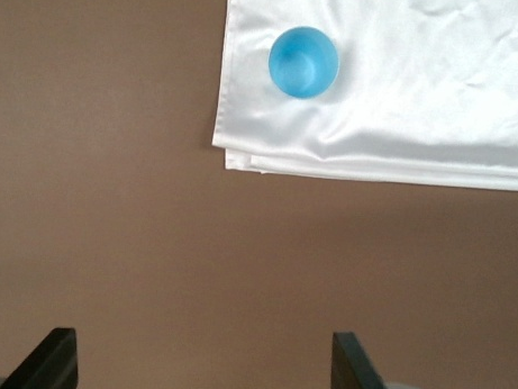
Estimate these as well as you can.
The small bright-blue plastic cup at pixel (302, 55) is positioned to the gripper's right.
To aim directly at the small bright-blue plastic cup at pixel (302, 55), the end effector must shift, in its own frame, up.
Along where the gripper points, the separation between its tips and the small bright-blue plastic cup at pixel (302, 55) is 34.3 centimeters.
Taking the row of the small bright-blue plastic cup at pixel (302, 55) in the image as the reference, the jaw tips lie below it.
